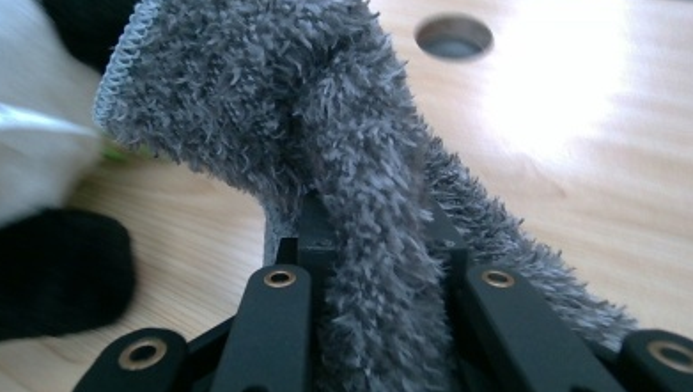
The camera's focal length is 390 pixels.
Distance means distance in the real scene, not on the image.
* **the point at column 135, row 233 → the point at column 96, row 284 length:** 3.3 cm.
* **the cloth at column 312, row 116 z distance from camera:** 8.8 cm.
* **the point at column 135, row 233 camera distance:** 18.8 cm.
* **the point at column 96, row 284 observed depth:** 16.1 cm.
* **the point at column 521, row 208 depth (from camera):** 18.3 cm.
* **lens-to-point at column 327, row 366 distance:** 7.2 cm.
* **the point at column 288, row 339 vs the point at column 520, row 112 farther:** The point at column 520, row 112.
